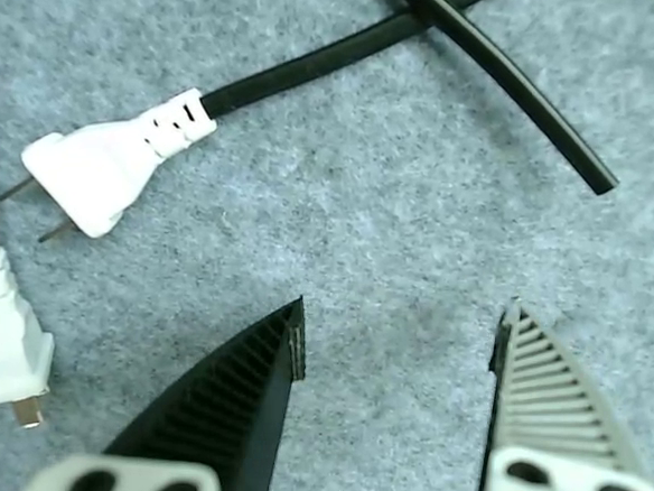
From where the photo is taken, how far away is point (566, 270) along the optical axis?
0.429 ft

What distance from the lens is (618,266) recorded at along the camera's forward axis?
5.09 inches

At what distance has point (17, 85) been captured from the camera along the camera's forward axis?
0.111 m

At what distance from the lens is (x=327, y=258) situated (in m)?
0.130

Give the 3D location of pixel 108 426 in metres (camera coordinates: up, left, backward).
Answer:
(-0.060, 0.072, -0.170)

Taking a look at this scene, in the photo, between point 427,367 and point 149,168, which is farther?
point 427,367

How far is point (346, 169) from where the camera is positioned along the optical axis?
117 mm

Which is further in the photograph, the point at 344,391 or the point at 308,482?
the point at 308,482

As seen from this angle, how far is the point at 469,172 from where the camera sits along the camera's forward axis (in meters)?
0.117

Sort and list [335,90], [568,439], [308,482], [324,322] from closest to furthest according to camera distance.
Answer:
[568,439] < [335,90] < [324,322] < [308,482]

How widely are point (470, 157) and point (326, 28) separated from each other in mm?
42

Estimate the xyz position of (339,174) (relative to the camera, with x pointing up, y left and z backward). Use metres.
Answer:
(0.017, -0.003, -0.118)

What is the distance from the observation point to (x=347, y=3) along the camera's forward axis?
3.90 inches

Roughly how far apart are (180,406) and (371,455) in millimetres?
102

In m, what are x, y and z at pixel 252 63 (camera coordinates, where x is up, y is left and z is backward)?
(0.038, 0.016, -0.106)

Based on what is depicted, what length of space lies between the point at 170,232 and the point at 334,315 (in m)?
0.049

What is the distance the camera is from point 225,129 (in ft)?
0.372

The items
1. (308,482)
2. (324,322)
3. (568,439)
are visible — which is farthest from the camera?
(308,482)

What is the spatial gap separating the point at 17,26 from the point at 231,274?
0.071 metres

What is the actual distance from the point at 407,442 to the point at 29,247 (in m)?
0.128

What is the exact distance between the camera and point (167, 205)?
0.125 meters

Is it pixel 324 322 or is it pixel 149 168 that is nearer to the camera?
pixel 149 168

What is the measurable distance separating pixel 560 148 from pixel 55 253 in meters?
0.124
